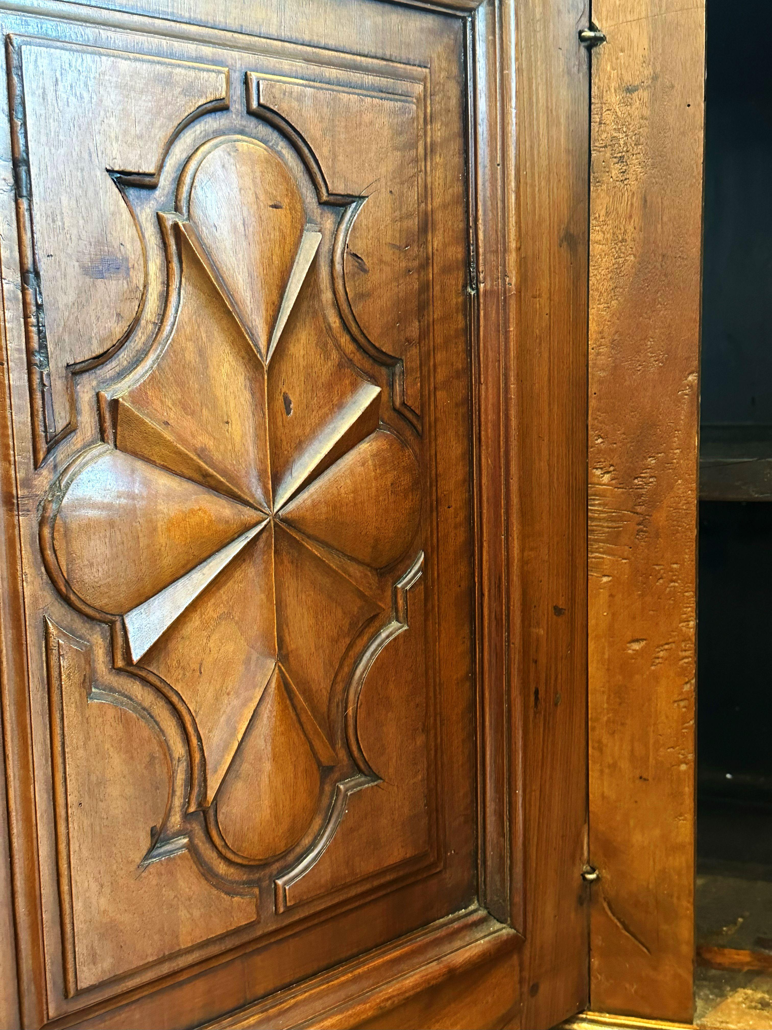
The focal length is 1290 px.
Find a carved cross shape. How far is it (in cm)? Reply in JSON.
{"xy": [241, 498], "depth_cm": 64.5}
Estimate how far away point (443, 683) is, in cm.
72.1
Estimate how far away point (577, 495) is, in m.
0.74
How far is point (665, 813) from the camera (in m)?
0.76
